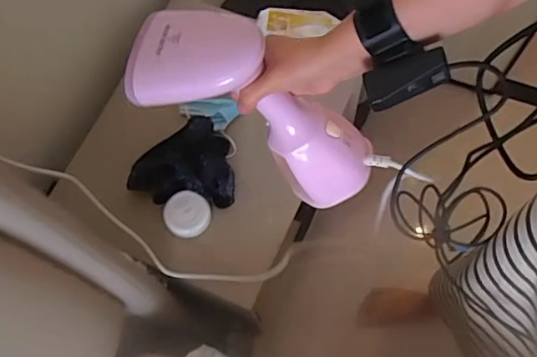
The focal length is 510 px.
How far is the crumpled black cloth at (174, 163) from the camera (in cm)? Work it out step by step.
Endpoints: (128, 176), (235, 176)
True size ≈ 17.2 cm
Size in the image = 235 - 128 = 107 px
Depth = focal length · true size / size in the image = 510 · 17.2 / 107 = 82.0 cm
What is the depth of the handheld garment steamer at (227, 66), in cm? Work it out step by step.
Endpoints: (136, 35), (370, 169)
True size ≈ 30.0 cm
Size in the image = √((370 - 136)² + (169 - 35)²) = 270 px
Depth = focal length · true size / size in the image = 510 · 30.0 / 270 = 56.7 cm
